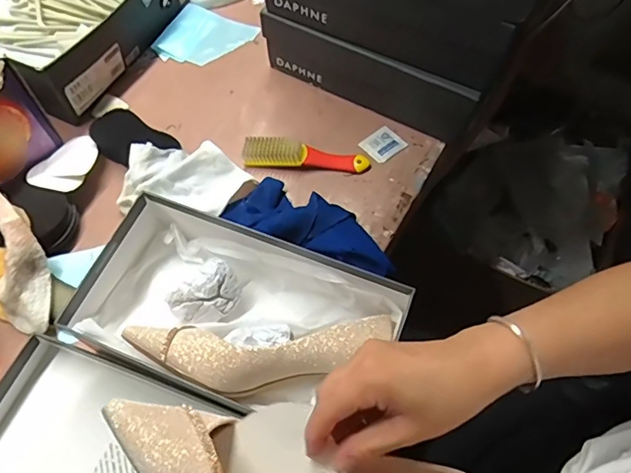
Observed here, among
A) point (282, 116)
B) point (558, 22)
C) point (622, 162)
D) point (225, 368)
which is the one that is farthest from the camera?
point (622, 162)

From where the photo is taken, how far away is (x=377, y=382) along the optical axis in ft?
1.031

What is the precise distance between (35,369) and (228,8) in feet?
1.865

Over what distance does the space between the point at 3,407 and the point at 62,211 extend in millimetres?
216

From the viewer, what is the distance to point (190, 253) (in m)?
0.553

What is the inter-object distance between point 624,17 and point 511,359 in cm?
82.6

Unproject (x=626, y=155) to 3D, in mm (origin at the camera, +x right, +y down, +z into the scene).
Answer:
(623, -163, 1001)

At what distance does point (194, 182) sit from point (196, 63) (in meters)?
0.209

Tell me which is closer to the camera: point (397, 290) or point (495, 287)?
point (397, 290)

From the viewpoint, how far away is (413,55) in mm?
569

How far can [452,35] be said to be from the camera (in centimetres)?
52.0

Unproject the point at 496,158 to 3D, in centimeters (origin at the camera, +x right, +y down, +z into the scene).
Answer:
(36.7, -15.9, 101.4)

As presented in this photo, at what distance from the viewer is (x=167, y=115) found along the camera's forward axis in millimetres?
675

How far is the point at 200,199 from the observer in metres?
0.610

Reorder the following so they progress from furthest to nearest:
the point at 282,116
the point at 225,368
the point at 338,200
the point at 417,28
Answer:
1. the point at 282,116
2. the point at 338,200
3. the point at 417,28
4. the point at 225,368

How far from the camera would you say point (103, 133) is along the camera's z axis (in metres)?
0.639

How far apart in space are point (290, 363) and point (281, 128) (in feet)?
1.122

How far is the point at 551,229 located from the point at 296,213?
26.42 inches

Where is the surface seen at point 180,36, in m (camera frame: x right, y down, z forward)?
(-0.195, -0.290, 0.723)

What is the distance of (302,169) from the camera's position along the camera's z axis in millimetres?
625

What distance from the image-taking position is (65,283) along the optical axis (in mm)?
554

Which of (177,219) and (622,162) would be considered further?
(622,162)
